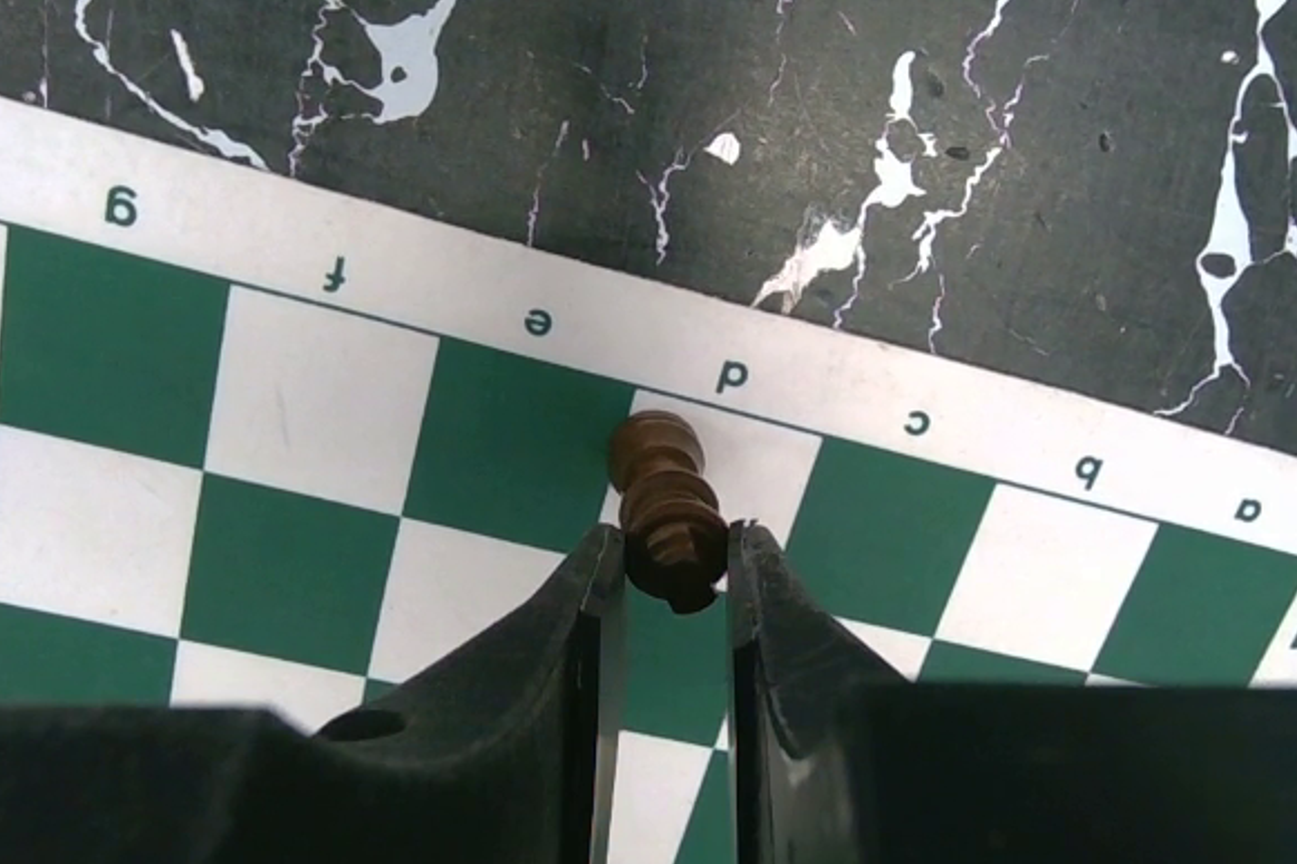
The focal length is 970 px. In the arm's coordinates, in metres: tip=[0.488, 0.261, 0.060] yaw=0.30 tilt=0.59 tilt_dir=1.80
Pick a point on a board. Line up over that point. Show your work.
Board: at (202, 409)
Spot straight below the gripper: (676, 546)
Gap right in the image ≈ -0.086 m
Gap up in the image ≈ 0.013 m
Image right, in the arm's axes = (cos(yaw), sin(yaw)) = (cos(0.30), sin(0.30)) = (0.955, 0.296)
Image up, in the arm's axes = (-sin(yaw), cos(yaw)) = (-0.296, 0.955)
Move = gap right × image right + gap up × image up = -0.086 × (0.955, 0.296) + 0.013 × (-0.296, 0.955) = (-0.086, -0.013) m
Goal = tip + move = (0.488, 0.261) + (-0.086, -0.013) = (0.402, 0.248) m
Distance to move = √((-0.086)² + (-0.013)²) = 0.087 m
Lined up before moving (within 0.02 m)? 0.087 ≥ 0.02, so no
